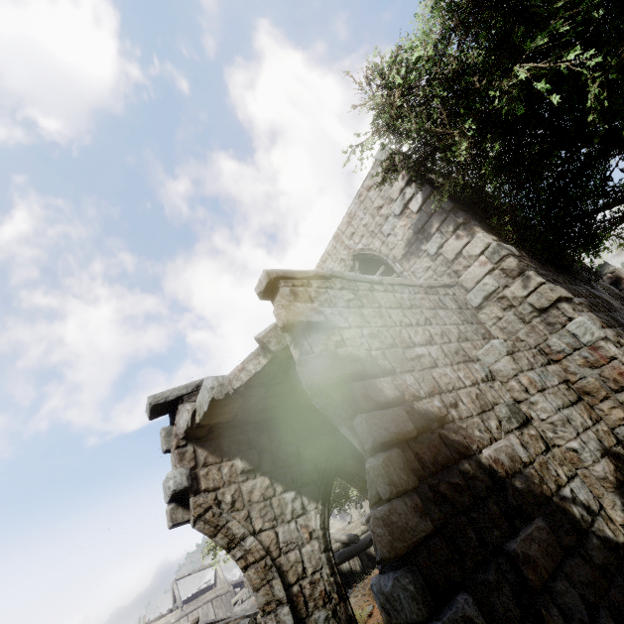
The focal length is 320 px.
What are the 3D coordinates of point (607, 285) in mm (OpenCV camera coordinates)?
(8724, -789, 9409)

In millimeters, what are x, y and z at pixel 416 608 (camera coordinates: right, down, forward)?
(799, 2276, 2435)

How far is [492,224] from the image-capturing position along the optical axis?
24.7ft

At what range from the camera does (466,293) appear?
285 inches

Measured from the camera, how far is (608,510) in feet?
13.9

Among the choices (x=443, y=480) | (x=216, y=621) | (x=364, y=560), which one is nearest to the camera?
(x=443, y=480)

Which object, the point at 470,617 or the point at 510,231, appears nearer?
the point at 470,617

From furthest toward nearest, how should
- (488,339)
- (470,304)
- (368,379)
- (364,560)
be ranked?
1. (364,560)
2. (470,304)
3. (488,339)
4. (368,379)

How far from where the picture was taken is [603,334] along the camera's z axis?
209 inches

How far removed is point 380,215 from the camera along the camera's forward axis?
30.9 feet

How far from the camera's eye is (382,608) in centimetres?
271

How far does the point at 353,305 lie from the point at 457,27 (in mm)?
5679

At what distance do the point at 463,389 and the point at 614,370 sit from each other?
2.69m

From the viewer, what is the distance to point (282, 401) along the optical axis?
6096 mm

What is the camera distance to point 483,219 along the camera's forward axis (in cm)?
809

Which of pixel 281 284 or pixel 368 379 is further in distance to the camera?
pixel 281 284

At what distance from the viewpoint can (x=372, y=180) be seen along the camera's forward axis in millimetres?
9672

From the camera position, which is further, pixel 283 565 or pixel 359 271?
pixel 359 271

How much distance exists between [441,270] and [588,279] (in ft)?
12.7

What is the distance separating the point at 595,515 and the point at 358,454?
13.0ft

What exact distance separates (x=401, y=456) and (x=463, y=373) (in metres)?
2.44

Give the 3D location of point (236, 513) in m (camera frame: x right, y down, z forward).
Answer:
(-1.24, 3.32, 5.22)

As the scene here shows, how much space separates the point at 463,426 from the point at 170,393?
5.09m
